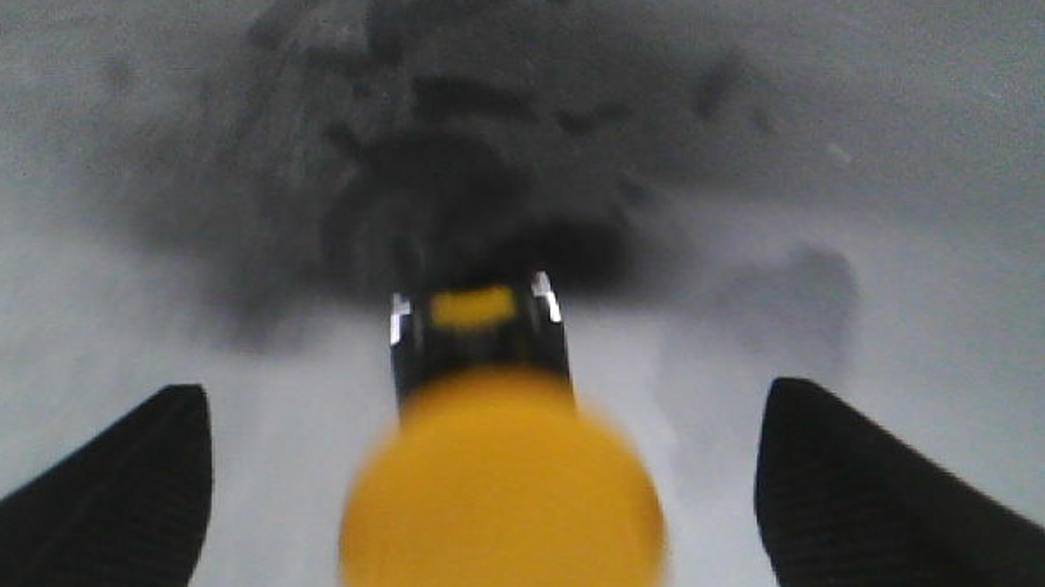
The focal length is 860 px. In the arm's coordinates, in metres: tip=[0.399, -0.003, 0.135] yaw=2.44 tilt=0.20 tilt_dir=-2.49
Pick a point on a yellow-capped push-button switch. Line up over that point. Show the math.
Yellow-capped push-button switch: pixel (504, 518)
Where the gripper would land: (487, 445)
Gap right in the image ≈ 0.001 m
Gap up in the image ≈ -0.002 m
Image right, in the arm's axes = (cos(yaw), sin(yaw)) = (cos(2.44), sin(2.44)) = (-0.764, 0.645)
Image up, in the arm's axes = (-sin(yaw), cos(yaw)) = (-0.645, -0.764)
Move = gap right × image right + gap up × image up = 0.001 × (-0.764, 0.645) + (-0.002) × (-0.645, -0.764) = (0.001, 0.002) m
Target = tip + move = (0.399, -0.003) + (0.001, 0.002) = (0.400, -0.001) m
Distance to move = √(0.001² + 0.002²) = 0.002 m
Lined up before the move (within 0.02 m)? 0.002 < 0.02, so yes
